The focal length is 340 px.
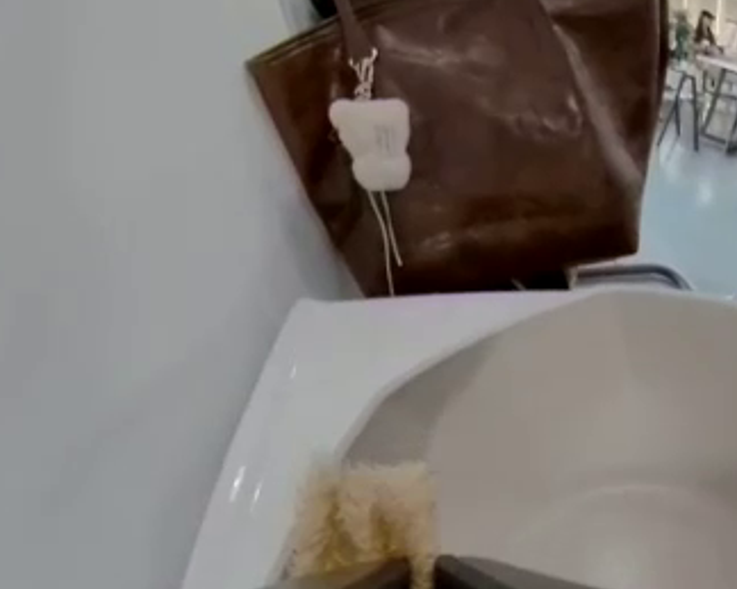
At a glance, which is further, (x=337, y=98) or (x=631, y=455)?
(x=337, y=98)

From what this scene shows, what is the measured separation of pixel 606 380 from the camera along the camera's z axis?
0.147 m

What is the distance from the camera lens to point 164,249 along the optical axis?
201mm

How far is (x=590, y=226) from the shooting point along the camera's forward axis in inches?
11.97

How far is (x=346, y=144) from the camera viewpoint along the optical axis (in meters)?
0.271

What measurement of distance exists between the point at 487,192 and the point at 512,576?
0.998 ft

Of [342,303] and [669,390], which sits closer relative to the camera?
[669,390]

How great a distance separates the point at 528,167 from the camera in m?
0.290

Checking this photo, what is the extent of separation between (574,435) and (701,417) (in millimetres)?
75

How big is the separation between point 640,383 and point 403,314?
0.155 meters

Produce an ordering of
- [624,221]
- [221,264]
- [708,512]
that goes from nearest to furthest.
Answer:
[708,512] → [221,264] → [624,221]

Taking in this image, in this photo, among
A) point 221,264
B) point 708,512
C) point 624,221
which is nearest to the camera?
point 708,512

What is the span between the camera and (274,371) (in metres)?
0.220

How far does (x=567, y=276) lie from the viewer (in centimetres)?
34.8

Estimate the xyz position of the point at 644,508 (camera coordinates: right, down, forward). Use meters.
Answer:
(0.150, 0.106, 0.124)

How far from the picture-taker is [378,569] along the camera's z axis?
0.082m

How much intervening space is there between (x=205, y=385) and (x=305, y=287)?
150 mm

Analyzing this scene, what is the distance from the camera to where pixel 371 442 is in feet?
0.421

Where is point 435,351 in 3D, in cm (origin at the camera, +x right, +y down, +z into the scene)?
(4.1, 3.4, 20.6)

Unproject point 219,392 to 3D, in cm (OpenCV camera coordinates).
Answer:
(-10.2, 6.2, 21.9)

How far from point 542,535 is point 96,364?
0.807 feet

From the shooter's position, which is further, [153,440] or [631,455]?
[153,440]

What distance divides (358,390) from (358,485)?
8.6cm
